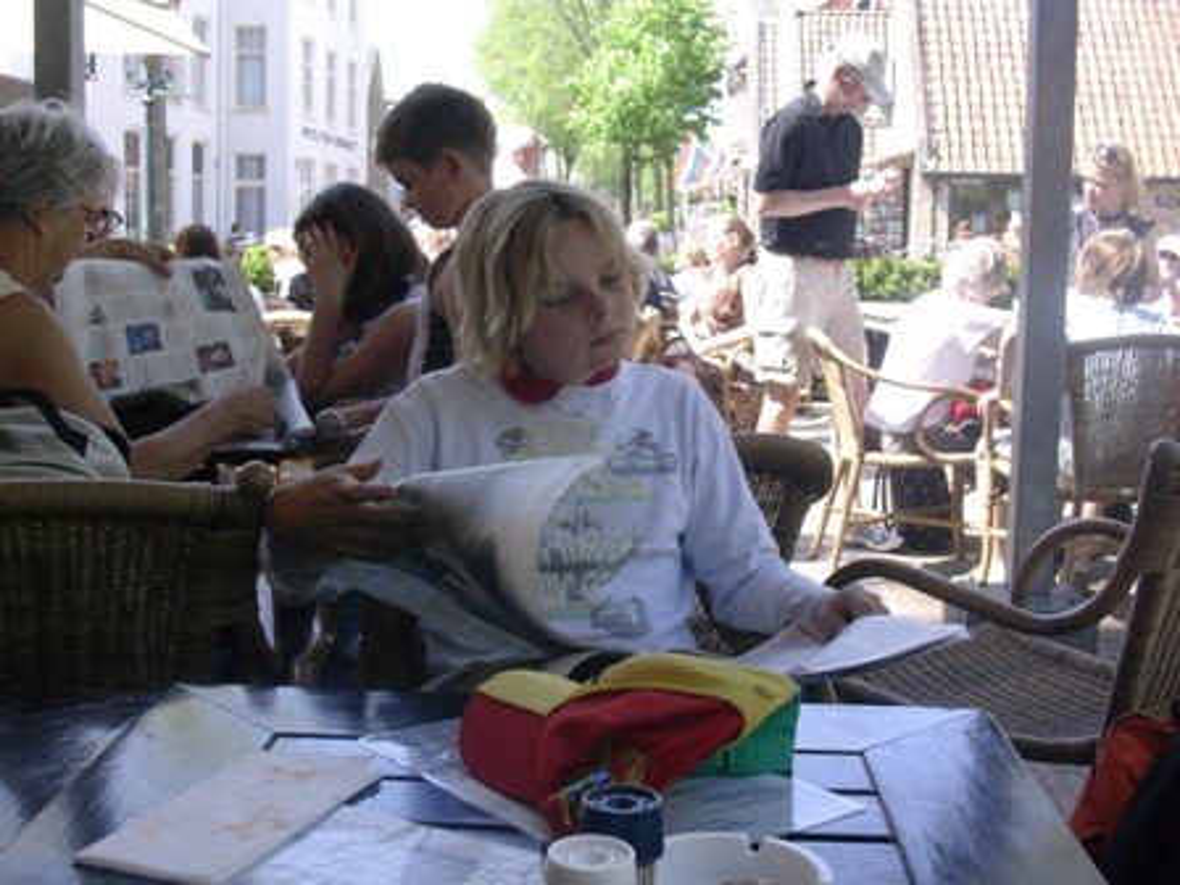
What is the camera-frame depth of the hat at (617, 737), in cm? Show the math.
Opposite edges: (462, 760), (798, 720)
Actual size across the view ~ 24.3 cm
Size in the image = sqrt((798 - 462)**2 + (760 - 720)**2) = 338 px
Focal length ~ 1530 px
Depth = focal length * actual size / size in the image = 1530 * 24.3 / 338 = 110.0 cm
